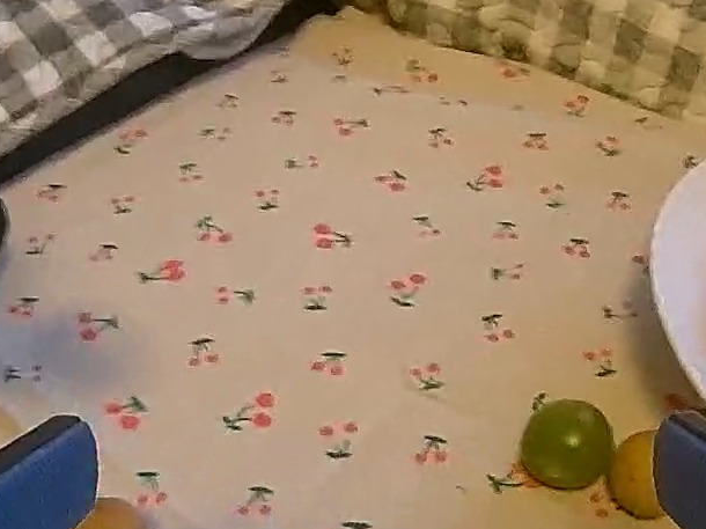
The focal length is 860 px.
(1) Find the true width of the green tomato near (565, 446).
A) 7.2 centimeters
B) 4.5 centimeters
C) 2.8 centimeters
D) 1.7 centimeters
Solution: C
